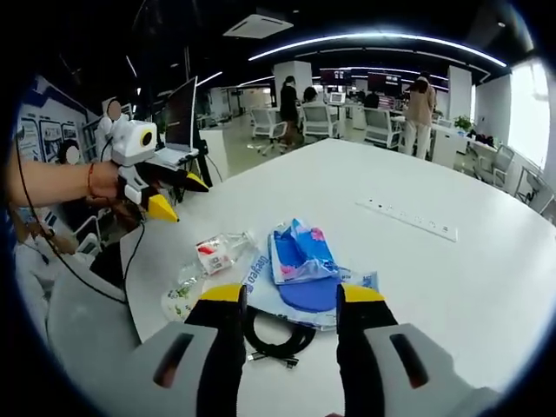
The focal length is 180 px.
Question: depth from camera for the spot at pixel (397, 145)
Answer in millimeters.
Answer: ~2354 mm.

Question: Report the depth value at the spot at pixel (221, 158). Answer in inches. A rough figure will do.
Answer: ~79 in.

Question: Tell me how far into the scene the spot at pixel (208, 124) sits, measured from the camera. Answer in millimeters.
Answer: ~5011 mm.

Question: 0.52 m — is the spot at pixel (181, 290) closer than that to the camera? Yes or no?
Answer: Yes.

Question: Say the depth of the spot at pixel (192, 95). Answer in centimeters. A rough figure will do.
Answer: ~43 cm.

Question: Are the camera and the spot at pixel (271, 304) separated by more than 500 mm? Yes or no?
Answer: No.

